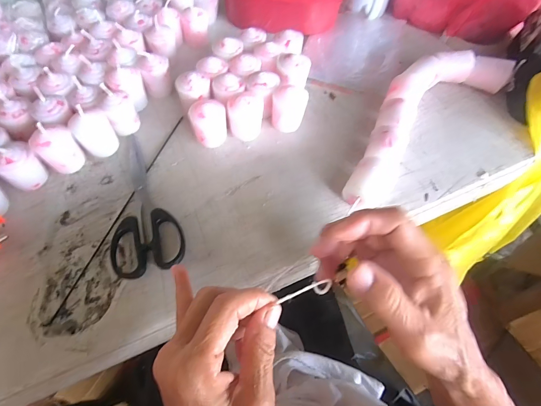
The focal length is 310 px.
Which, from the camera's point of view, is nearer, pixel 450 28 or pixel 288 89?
pixel 288 89

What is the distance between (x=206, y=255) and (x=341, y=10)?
1.487 feet

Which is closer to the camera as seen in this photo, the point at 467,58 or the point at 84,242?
the point at 84,242

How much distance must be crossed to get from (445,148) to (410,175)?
6.3cm

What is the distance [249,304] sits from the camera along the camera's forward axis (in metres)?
0.19

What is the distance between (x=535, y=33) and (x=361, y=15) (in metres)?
0.23

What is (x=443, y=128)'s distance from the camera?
384mm

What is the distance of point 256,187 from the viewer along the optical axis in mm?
323

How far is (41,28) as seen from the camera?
0.39 meters

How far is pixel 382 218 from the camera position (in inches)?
7.80

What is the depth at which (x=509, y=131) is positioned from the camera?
15.32 inches

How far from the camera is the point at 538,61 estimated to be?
1.309ft

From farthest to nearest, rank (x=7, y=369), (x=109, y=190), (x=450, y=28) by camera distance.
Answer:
(x=450, y=28) > (x=109, y=190) > (x=7, y=369)

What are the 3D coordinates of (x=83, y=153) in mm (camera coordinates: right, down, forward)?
(-211, -56, 330)

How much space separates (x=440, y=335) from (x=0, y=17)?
23.10 inches

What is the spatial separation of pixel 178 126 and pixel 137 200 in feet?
0.36

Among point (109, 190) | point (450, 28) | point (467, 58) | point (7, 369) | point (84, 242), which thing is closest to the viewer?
point (7, 369)

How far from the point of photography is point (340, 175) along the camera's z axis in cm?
33.4

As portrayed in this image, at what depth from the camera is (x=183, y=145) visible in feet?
1.14

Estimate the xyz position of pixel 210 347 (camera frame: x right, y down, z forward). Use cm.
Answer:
(-3.4, 8.1, 16.9)

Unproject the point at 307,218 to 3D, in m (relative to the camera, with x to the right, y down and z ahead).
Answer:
(0.036, 0.016, 0.306)

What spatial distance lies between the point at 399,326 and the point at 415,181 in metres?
0.20

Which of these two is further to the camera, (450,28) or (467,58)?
(450,28)
